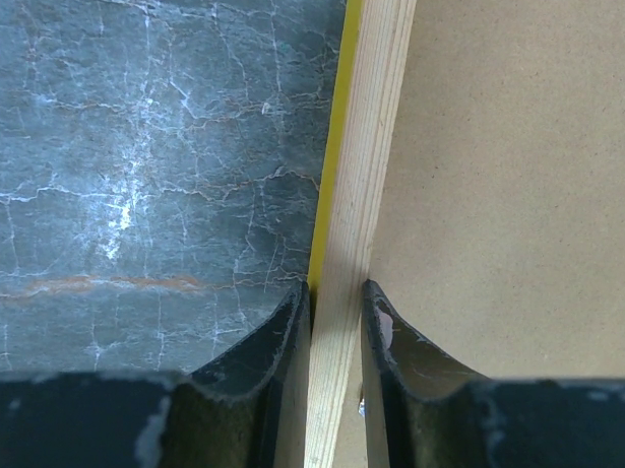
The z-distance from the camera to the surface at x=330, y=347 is 15 centimetres.
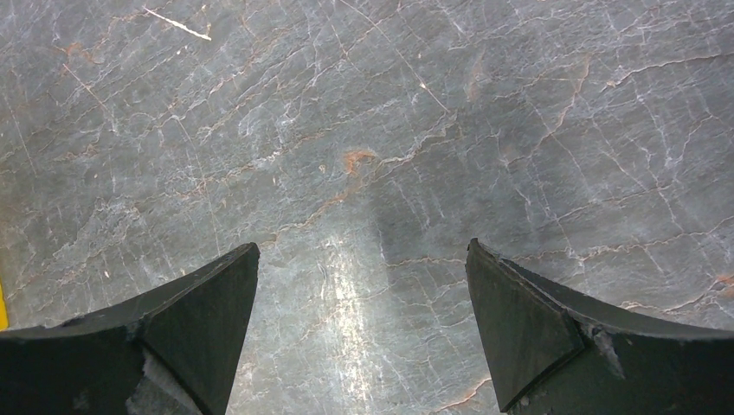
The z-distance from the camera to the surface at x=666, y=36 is 17 centimetres.
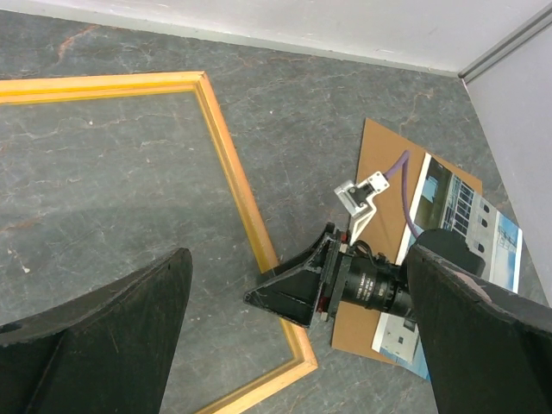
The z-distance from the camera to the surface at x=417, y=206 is 65 centimetres.
